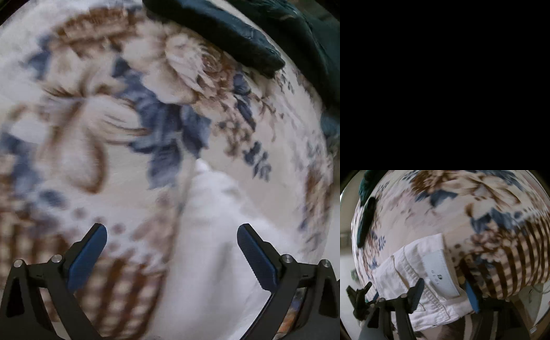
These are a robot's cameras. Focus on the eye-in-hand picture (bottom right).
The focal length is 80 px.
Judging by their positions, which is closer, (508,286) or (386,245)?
(508,286)

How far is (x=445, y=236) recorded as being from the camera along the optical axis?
15.5 centimetres

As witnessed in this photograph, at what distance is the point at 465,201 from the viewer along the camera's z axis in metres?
0.129

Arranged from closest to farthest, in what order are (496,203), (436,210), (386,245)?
(496,203)
(436,210)
(386,245)

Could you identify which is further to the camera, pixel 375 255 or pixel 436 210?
pixel 375 255

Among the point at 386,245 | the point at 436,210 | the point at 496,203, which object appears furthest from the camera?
the point at 386,245

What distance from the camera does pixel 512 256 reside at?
11.3cm

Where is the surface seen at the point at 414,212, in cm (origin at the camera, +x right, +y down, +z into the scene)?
(-7.6, -10.8, 17.2)

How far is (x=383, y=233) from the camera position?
0.221 meters

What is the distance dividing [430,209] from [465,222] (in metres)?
0.083

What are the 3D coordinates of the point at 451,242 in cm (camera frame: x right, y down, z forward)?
(1.3, -2.4, 15.3)

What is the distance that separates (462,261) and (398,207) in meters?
0.243

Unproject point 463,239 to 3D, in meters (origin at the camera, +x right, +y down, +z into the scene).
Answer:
(0.034, -0.028, 0.144)

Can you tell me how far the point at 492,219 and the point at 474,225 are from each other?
0.038 meters

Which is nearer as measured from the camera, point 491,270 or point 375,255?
point 491,270

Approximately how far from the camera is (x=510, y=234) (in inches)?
4.24

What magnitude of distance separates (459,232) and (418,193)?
0.519ft

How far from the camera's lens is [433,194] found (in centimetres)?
15.0

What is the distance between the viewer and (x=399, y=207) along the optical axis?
0.187 m

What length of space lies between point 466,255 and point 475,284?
0.062m

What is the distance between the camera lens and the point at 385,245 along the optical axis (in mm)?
225

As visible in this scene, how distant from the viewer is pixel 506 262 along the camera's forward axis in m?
0.119

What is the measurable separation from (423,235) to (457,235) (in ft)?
0.244
